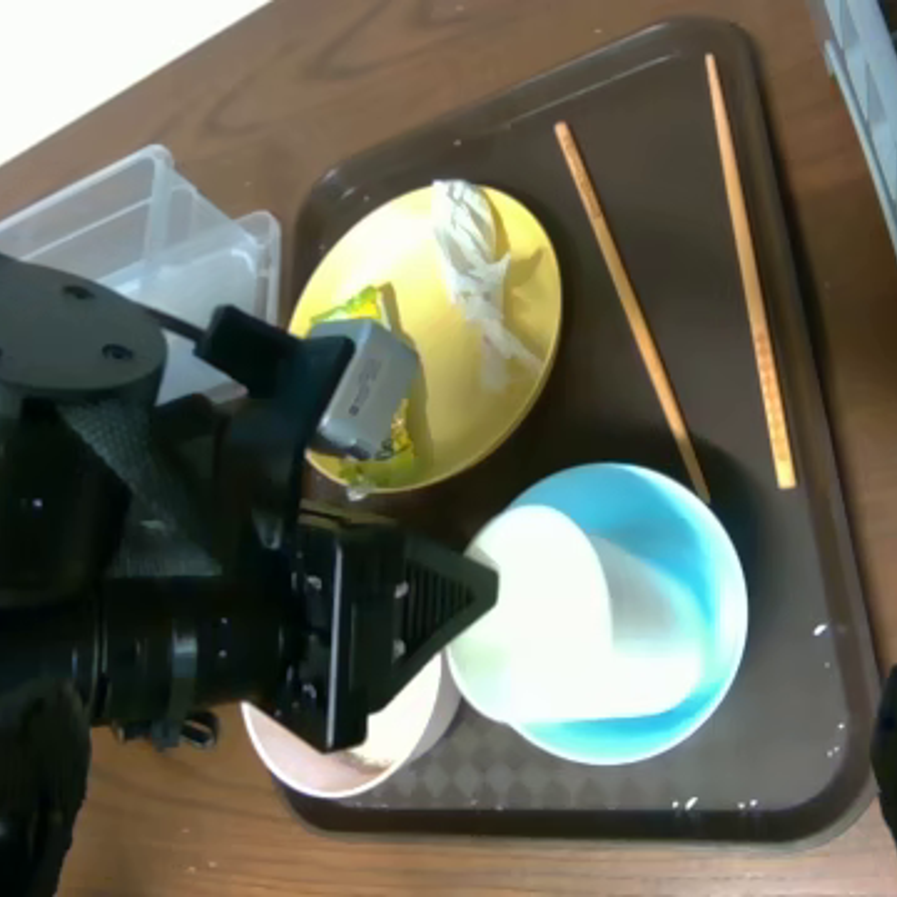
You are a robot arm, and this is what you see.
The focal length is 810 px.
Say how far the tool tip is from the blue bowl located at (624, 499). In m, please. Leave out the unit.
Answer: 0.252
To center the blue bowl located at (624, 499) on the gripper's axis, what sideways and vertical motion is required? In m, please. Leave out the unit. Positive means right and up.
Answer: 0.065, -0.090
